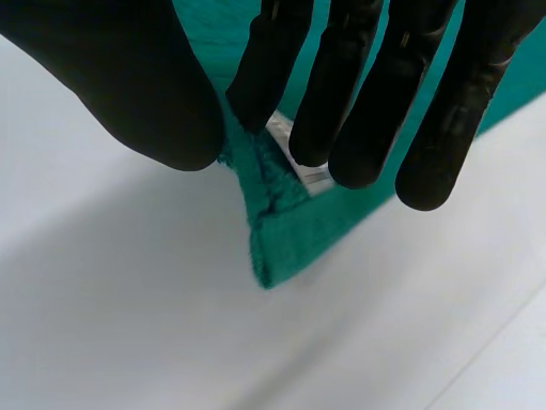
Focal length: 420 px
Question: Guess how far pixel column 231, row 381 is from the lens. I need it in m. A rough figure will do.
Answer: Around 0.21 m

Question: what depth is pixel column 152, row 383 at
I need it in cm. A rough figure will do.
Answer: Around 20 cm

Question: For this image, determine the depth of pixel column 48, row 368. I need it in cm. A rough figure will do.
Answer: Around 19 cm

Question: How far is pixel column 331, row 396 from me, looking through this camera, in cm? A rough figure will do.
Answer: Around 22 cm

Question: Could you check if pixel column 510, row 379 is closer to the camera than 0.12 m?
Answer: No

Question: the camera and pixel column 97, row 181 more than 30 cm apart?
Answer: No

